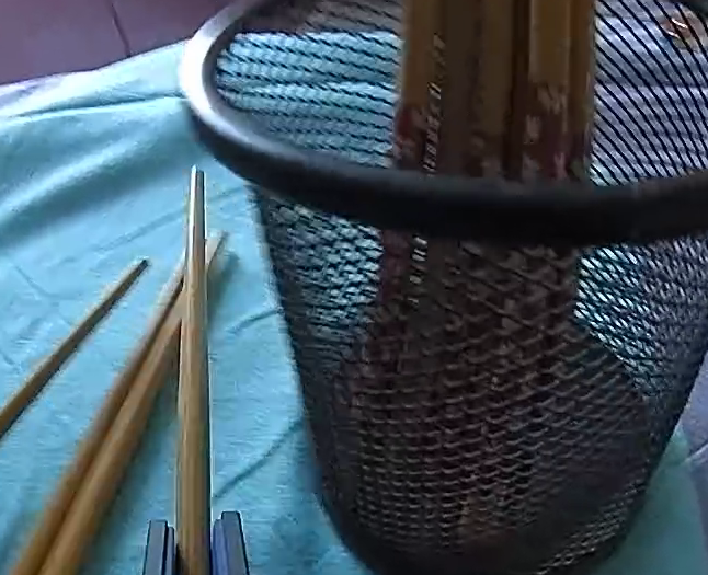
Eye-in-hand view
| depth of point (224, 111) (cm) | 7.7 |
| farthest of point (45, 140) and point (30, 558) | point (45, 140) |
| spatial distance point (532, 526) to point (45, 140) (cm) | 24.6 |
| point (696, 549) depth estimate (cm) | 12.5 |
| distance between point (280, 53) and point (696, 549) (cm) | 12.9 |
